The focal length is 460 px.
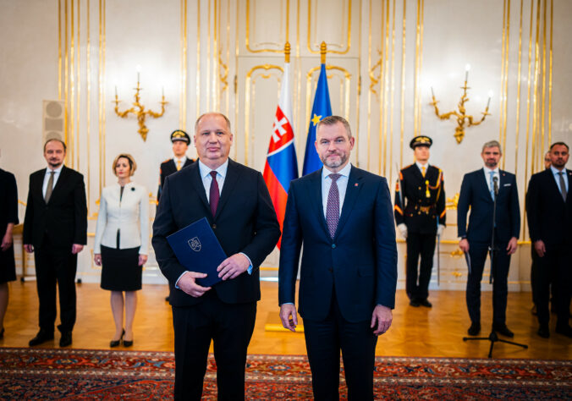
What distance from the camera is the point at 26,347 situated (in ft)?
11.5

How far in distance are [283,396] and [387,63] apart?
4596 millimetres

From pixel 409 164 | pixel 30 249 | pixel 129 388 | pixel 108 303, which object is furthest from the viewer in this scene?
pixel 409 164

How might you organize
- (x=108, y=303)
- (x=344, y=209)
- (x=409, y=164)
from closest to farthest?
1. (x=344, y=209)
2. (x=108, y=303)
3. (x=409, y=164)

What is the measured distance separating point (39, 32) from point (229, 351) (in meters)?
5.86

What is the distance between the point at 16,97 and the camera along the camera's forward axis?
20.0 ft

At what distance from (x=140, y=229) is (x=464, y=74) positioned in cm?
451

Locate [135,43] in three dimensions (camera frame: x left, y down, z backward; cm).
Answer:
(199, -208, -603)

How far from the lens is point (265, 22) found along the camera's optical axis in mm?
6250

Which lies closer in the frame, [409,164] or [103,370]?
[103,370]

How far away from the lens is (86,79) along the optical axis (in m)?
6.05

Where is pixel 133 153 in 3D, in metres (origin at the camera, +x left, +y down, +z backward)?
(2.03, -0.63, -6.07)

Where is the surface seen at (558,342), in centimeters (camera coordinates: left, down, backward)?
(-229, 119, -383)

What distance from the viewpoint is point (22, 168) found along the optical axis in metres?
6.12

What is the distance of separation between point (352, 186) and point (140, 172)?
4.70m

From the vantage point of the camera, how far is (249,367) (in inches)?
125

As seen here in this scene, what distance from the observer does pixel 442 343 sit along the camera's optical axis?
3.78 metres

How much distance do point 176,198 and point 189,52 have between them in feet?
14.8

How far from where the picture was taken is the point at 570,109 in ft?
19.2

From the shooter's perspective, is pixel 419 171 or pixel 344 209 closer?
pixel 344 209

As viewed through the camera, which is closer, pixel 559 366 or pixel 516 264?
pixel 559 366

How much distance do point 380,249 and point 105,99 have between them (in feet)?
17.1

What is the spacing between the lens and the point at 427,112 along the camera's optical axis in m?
5.94
